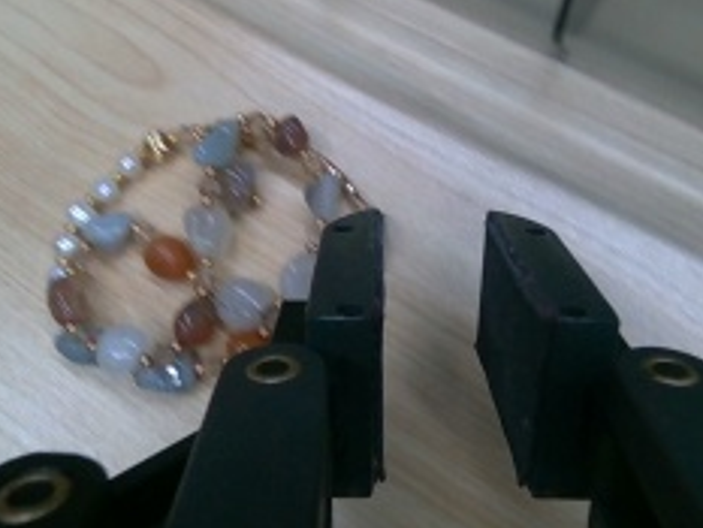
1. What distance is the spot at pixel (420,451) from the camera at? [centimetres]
It's about 11.6 cm away.
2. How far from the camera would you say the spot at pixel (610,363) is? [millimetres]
Somewhere near 72 mm.
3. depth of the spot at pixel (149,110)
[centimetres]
It's roughly 14.4 cm from the lens.
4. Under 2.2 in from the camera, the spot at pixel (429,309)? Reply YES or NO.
NO
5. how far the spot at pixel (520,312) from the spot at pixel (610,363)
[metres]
Close to 0.013 m.
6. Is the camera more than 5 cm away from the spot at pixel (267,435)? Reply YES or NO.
YES
